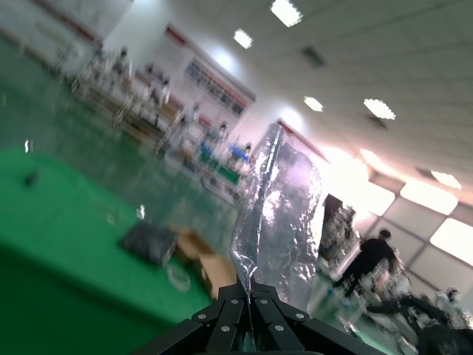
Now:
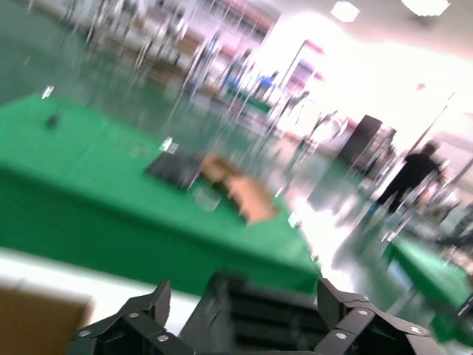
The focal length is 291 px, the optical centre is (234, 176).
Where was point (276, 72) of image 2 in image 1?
[249, 145]
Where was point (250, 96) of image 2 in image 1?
[224, 164]
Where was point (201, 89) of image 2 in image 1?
[177, 150]
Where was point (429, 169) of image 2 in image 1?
[385, 255]
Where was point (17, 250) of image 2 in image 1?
out of view
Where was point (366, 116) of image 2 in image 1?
[329, 195]
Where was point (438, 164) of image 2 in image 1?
[393, 250]
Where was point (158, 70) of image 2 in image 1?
[135, 127]
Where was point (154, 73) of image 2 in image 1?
[131, 129]
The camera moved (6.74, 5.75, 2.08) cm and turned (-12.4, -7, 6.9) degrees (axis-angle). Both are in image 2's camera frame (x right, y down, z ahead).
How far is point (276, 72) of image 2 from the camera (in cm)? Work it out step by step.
Same point in image 1: (249, 145)
Lens distortion: small
With the camera's turn undone = (249, 145) rotated by (12.4, 7, -6.9) degrees = (279, 74)
Parallax in x = 279 - 276 = 3 px, too small to triangulate
Depth by eye ~ 732.8 cm
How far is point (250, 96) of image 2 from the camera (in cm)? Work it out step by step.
Same point in image 1: (224, 164)
Lens distortion: small
With the camera's turn undone = (224, 164) rotated by (12.4, 7, -6.9) degrees = (255, 98)
Parallax in x = 255 - 250 = 5 px, too small to triangulate
Depth by eye ~ 742.2 cm
